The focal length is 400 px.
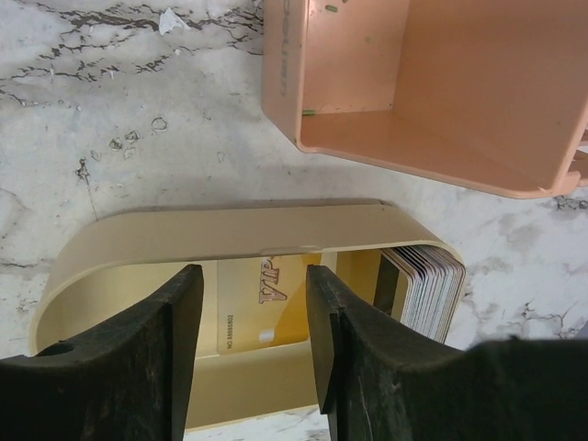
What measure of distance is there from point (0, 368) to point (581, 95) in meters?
0.130

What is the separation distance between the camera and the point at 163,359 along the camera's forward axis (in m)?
0.092

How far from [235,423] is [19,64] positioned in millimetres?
181

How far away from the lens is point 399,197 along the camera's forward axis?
21.4cm

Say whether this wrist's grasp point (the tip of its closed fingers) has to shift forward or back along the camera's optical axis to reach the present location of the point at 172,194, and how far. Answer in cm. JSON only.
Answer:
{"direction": "forward", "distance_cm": 2.3}

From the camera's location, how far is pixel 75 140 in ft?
0.486

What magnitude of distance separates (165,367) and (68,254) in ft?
0.266

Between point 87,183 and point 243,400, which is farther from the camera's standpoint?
point 243,400

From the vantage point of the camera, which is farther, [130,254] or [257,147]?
[257,147]

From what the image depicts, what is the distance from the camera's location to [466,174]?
12.2 centimetres

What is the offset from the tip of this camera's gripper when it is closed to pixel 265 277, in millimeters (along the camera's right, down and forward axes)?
(-1, 10, 55)

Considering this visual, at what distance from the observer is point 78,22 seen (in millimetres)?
131

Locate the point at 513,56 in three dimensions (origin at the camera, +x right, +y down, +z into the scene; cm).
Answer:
(6.5, -4.9, 12.1)

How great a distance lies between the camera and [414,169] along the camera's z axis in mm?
124

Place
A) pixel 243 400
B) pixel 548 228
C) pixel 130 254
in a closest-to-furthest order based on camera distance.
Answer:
pixel 130 254, pixel 243 400, pixel 548 228

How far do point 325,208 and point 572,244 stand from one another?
8.14 inches

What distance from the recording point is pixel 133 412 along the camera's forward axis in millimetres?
72

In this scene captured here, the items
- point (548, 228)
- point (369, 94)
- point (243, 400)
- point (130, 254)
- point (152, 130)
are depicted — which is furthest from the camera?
point (548, 228)

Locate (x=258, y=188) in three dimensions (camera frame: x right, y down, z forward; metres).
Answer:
(-0.017, -0.015, 0.184)

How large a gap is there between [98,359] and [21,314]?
0.150 m

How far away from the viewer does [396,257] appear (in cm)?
17.7

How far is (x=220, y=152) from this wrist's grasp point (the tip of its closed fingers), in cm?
5.6

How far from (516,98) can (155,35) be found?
122mm

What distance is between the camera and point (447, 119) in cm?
15.0

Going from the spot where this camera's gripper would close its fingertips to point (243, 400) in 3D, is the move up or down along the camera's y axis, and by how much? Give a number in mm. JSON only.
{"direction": "down", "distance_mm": 74}

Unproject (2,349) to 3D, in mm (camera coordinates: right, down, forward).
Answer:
(-139, 62, 181)
